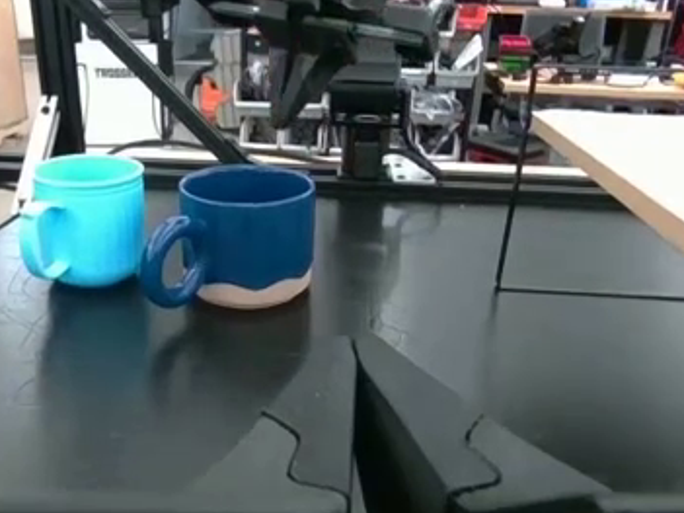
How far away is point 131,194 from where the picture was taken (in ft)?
1.58

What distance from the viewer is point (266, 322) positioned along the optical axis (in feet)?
1.52

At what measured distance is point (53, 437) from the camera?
33.3cm

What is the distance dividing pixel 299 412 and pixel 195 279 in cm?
39.0

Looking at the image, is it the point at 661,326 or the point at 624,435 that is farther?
the point at 661,326

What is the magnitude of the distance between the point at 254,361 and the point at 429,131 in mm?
2142

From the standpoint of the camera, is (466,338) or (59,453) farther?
(466,338)

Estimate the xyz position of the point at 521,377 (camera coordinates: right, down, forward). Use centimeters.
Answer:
(11.4, 7.8, 41.8)

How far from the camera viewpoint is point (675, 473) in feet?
1.13

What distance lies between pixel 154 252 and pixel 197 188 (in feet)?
0.33

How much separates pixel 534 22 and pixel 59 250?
3547 millimetres

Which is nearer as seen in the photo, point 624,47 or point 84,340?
point 84,340

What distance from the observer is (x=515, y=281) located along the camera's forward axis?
1.814ft

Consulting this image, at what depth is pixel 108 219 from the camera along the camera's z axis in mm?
472

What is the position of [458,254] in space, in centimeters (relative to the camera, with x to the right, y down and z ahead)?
(10.7, -0.2, 60.2)

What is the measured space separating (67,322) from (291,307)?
16.7cm

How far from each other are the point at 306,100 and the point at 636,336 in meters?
0.30

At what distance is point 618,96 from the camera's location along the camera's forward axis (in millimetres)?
2351

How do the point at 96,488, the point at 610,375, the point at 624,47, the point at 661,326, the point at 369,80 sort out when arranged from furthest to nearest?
the point at 624,47, the point at 369,80, the point at 661,326, the point at 610,375, the point at 96,488

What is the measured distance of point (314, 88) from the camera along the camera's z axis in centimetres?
47.9

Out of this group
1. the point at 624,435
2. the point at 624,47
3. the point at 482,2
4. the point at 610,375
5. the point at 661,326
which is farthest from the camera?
the point at 624,47

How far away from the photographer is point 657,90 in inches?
92.59

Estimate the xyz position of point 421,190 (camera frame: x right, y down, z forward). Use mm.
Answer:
(90, -77, 748)
